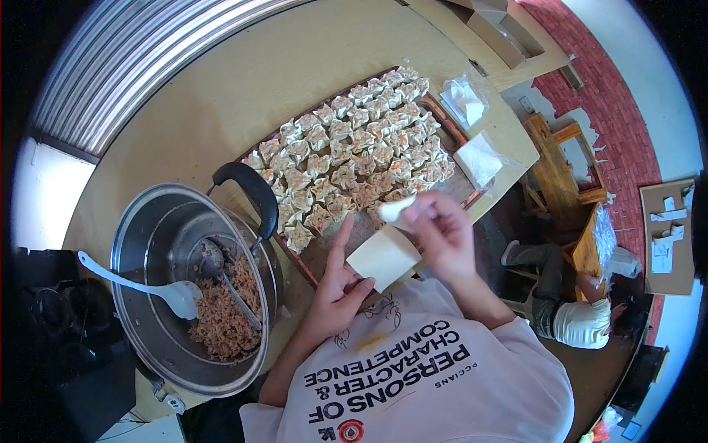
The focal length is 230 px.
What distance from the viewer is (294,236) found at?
0.302m

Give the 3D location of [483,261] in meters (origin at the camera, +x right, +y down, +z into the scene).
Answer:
(0.890, 0.254, 1.507)

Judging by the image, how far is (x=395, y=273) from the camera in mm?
302

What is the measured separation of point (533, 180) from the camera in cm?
134.0

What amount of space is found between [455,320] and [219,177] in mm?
320

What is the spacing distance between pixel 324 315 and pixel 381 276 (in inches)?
3.64

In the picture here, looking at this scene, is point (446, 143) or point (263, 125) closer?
point (263, 125)

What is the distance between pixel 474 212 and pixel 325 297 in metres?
0.301

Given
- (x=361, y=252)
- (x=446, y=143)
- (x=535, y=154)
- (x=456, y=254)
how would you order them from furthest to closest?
1. (x=535, y=154)
2. (x=446, y=143)
3. (x=361, y=252)
4. (x=456, y=254)

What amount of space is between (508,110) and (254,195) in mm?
565

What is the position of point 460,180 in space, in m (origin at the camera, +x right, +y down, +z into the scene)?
(0.169, -0.082, 0.367)

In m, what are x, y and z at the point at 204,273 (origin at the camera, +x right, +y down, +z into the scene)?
(-0.272, 0.079, 0.309)

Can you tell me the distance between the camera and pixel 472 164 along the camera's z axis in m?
0.337

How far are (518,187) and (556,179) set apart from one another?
343mm

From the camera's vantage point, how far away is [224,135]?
33.1 centimetres

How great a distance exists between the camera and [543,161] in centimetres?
117.1

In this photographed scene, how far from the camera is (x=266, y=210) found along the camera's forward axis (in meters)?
0.193

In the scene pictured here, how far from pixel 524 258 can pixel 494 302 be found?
1.402 metres

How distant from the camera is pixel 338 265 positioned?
268mm

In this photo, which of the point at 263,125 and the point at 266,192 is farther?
the point at 263,125

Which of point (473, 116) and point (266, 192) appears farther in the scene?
point (473, 116)

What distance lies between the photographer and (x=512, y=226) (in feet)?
4.938

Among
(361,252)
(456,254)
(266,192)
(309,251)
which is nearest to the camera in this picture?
(266,192)
